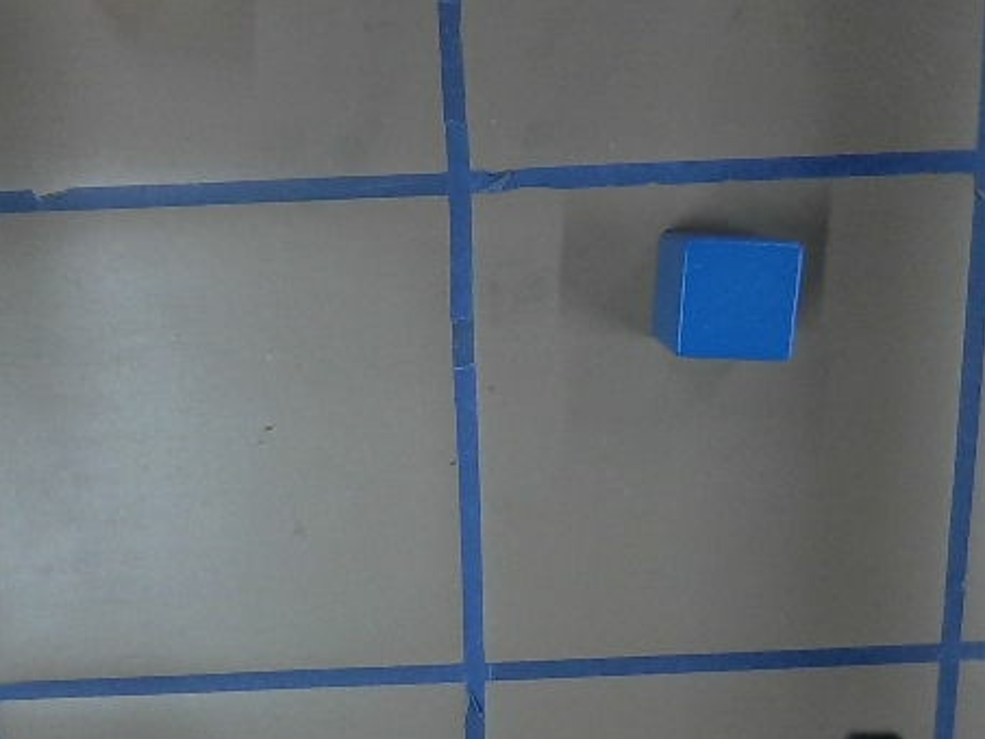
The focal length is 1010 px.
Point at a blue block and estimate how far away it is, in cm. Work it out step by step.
Position in the image: (727, 290)
Edge pixels: (721, 358), (732, 236)
Apparent size = √((732 - 721)² + (358 - 236)²) = 122 px
Physical size ≈ 5.0 cm
Distance from the camera = focal length × physical size / apparent size = 1010 × 5.0 / 122 = 41.4 cm
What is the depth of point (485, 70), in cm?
44.2
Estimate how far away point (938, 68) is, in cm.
44.4
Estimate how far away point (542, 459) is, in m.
0.480
